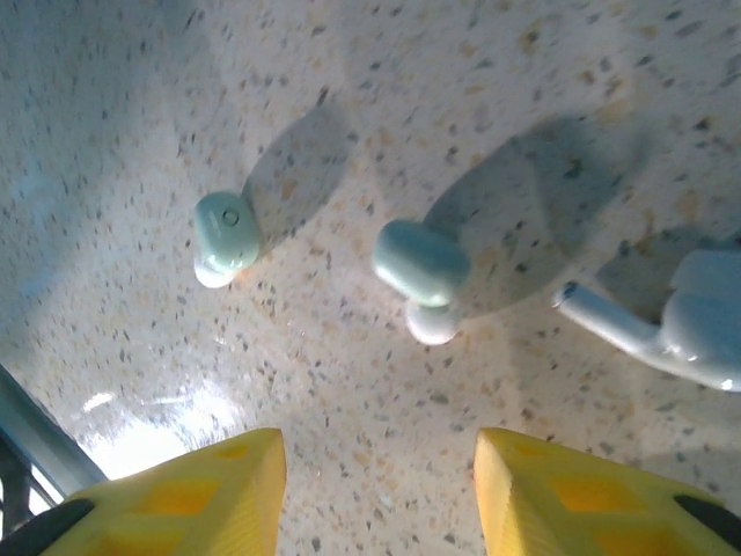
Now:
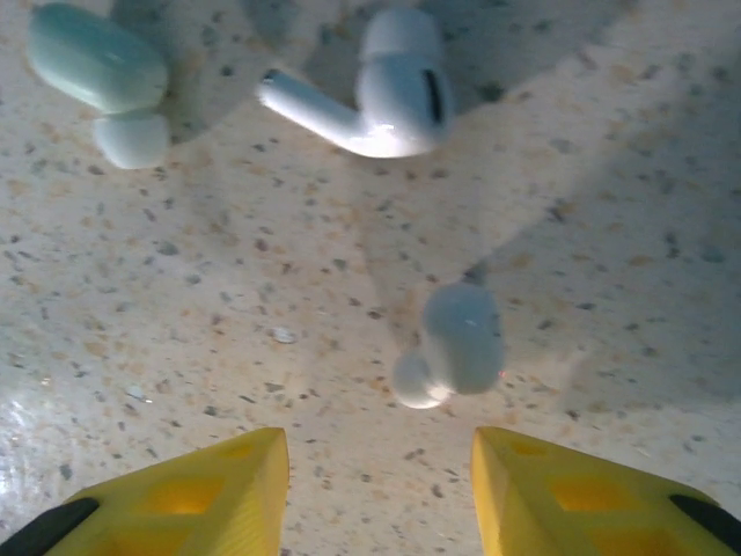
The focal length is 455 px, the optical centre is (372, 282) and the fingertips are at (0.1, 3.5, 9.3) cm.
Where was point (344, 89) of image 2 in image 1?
[639, 298]
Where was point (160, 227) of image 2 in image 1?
[436, 379]
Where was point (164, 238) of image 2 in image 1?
[438, 388]
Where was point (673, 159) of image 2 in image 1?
out of view
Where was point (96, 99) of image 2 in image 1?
[412, 292]
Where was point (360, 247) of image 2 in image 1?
[631, 438]
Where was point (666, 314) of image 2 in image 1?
out of view
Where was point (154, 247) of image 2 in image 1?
[427, 394]
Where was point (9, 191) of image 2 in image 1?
[321, 330]
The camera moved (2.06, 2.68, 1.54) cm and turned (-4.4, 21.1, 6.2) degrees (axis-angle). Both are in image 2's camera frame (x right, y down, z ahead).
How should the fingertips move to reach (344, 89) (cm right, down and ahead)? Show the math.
Same point in image 1: (639, 298)
Lens distortion: small
With the camera's turn undone = (639, 298) rotated by (4.4, -21.1, -6.2) degrees = (445, 246)
Shift in y = 246 - 89 = 157 px
Pixels from centre = 246 - 282 = -36 px
Depth = (focal length * move down - pixels from centre * move ahead) / shift = (455 * 2.68 - (-36) * 1.54) / 157 = (1219.4 - (-55.44)) / 157 = 1274.84 / 157 = 8.1 cm
Right of the camera = (x - centre x) * depth / focal length = (344 - 372) * 8.1 / 455 = -0.5 cm
Down from the camera = (y - centre y) * depth / focal length = (89 - 282) * 8.1 / 455 = -3.4 cm
Offset = (right, down, depth) - fingertips = (-0.5, -3.4, 8.1) - (0.1, 3.5, 9.3) = (-0.6, -6.9, -1.2) cm
Between the fingers? no
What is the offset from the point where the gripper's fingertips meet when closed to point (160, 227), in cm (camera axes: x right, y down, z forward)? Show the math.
Same point in image 1: (436, 379)
Lens distortion: small
With the camera's turn undone = (436, 379) rotated by (4.4, -21.1, -6.2) degrees = (275, 345)
Shift in y = 345 - 227 = 118 px
Pixels from centre = 345 - 282 = 63 px
Depth = (focal length * move down - pixels from centre * move ahead) / shift = (455 * 2.68 - 63 * 1.54) / 118 = (1219.4 - 97.02) / 118 = 1122.38 / 118 = 9.5 cm
Right of the camera = (x - centre x) * depth / focal length = (160 - 372) * 9.5 / 455 = -4.4 cm
Down from the camera = (y - centre y) * depth / focal length = (227 - 282) * 9.5 / 455 = -1.1 cm
Offset = (right, down, depth) - fingertips = (-4.4, -1.1, 9.5) - (0.1, 3.5, 9.3) = (-4.5, -4.6, 0.2) cm
Between the fingers? no
